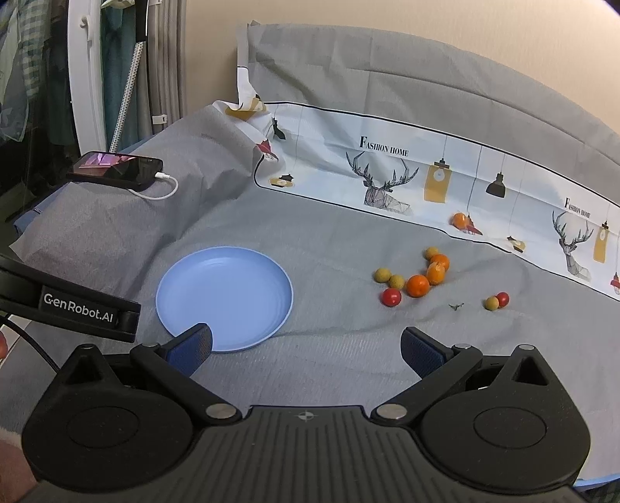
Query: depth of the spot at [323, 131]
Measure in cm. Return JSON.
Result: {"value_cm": 67.8}
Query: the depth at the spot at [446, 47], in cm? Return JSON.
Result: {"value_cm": 51.3}
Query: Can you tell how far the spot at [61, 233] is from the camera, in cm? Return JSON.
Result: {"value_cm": 24.1}
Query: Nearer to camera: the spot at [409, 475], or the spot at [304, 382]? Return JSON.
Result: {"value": "spot at [409, 475]"}
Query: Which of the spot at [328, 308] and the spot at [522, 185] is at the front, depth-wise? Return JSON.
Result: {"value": "spot at [328, 308]"}
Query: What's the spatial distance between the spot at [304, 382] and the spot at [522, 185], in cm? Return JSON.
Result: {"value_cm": 70.8}
